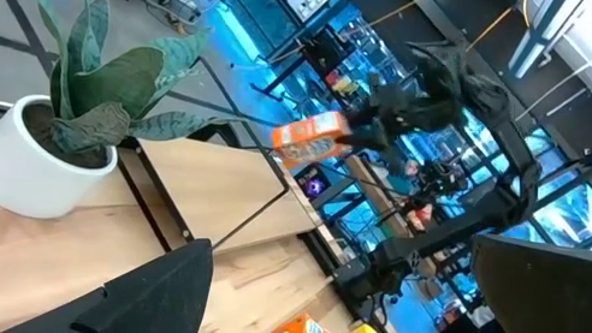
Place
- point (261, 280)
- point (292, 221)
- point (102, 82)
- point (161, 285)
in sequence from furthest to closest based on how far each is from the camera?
point (292, 221) → point (261, 280) → point (102, 82) → point (161, 285)

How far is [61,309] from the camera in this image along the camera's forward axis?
0.07 m

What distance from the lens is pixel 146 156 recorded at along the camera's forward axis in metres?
0.50

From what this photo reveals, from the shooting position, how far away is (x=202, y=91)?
2892 mm

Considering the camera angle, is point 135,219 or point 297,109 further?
point 297,109

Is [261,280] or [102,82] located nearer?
[102,82]

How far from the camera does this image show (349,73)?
11.309 feet

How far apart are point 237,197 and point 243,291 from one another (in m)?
0.15

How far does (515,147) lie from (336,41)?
2890 millimetres

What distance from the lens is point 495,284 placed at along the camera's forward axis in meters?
0.09

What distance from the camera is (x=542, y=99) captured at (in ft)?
10.66

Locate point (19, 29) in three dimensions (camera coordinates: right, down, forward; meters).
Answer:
(-1.315, -0.651, 1.907)

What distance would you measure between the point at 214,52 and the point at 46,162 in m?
3.44

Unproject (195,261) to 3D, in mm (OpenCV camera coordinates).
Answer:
(-24, 23, 92)

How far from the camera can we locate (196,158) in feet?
1.99

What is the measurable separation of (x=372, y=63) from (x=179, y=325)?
3.57 m

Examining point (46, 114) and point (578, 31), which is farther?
point (578, 31)

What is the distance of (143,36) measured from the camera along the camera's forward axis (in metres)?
2.62

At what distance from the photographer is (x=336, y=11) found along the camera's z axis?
3.50 metres

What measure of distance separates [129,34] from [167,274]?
8.977 ft

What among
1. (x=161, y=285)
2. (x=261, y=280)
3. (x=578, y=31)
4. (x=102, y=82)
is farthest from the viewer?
(x=578, y=31)

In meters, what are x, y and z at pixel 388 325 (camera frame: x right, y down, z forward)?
(0.217, 0.375, 0.895)

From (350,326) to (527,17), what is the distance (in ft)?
10.79
